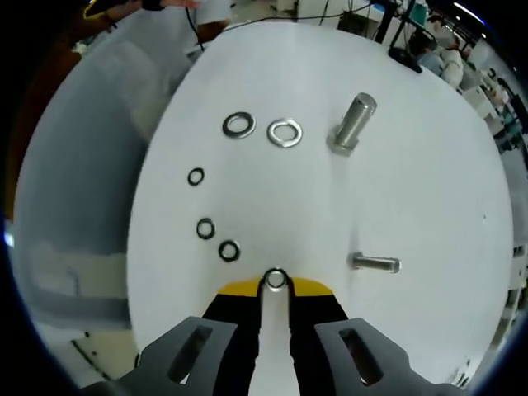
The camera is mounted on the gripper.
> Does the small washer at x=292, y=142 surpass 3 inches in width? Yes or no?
no
